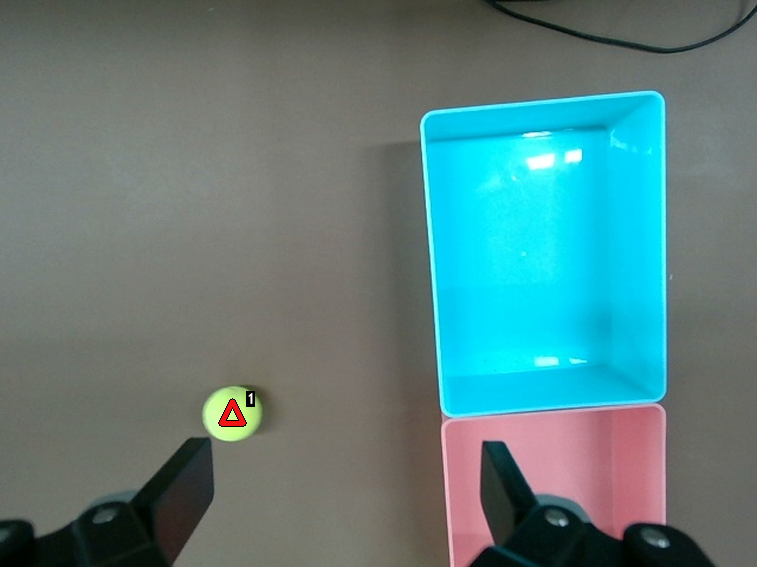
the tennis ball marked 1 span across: 0.073 metres.
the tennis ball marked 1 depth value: 0.559 metres.
